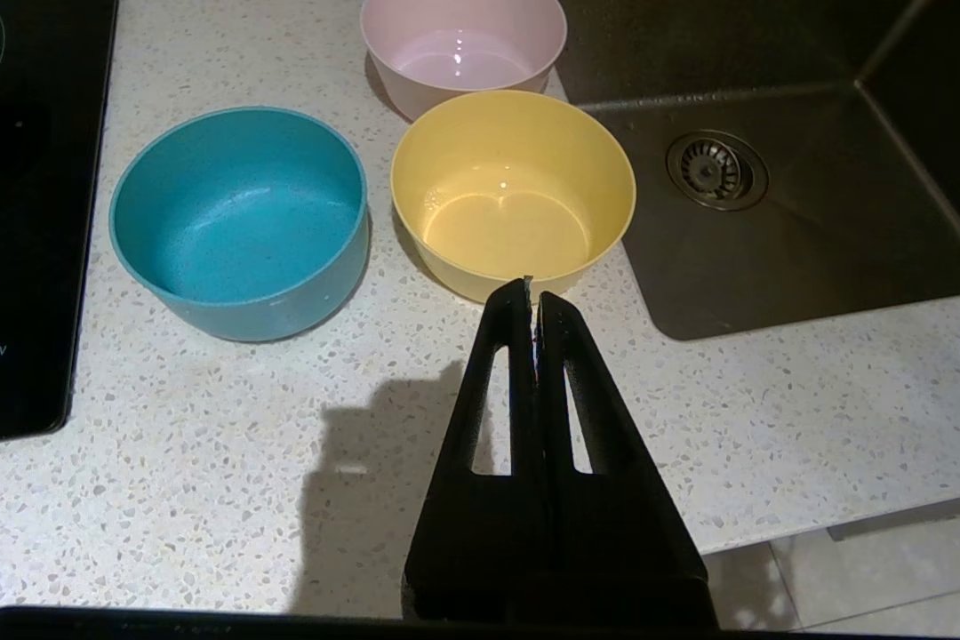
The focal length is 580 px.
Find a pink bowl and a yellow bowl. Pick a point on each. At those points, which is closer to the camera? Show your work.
Pink bowl: at (455, 47), depth ≈ 38.2 cm
Yellow bowl: at (510, 170), depth ≈ 32.9 cm
Depths: 32.9 < 38.2
Closer: yellow bowl
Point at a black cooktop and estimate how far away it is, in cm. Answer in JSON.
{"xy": [4, 59], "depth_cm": 34.7}
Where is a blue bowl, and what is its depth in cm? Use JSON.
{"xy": [238, 207], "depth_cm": 31.1}
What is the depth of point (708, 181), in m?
0.65
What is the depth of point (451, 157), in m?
0.33
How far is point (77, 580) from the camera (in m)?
0.23
